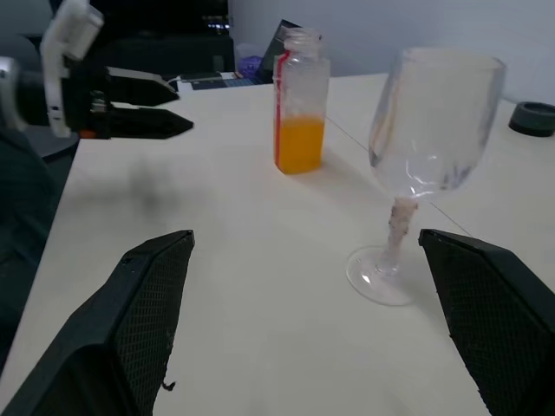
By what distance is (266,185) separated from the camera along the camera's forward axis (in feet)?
1.286

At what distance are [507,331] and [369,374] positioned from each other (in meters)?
0.167

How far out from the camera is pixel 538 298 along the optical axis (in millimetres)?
63

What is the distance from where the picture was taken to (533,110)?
1.793 ft

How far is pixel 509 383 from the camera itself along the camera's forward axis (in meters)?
0.066

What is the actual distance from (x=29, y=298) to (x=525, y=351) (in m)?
0.315

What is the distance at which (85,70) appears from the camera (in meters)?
0.290

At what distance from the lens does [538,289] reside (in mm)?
65

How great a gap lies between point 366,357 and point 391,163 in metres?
0.126

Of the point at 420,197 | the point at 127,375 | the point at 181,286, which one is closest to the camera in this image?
the point at 127,375

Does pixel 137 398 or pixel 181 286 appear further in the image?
pixel 181 286

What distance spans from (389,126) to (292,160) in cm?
22.1

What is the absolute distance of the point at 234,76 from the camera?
1208 mm

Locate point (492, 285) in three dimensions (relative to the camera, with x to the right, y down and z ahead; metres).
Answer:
(0.046, 0.016, 0.071)

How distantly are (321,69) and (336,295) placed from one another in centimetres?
24.7

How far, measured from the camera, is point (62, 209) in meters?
0.350

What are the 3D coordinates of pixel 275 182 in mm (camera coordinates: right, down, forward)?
(4, -29, 396)

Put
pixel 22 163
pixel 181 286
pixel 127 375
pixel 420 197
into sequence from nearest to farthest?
pixel 127 375 → pixel 181 286 → pixel 420 197 → pixel 22 163

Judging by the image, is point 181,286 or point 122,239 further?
point 122,239

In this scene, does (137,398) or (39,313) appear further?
(39,313)

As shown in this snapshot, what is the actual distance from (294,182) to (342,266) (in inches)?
5.34

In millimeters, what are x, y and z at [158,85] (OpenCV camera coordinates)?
(-113, -122, 341)

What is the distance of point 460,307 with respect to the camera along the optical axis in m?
0.083
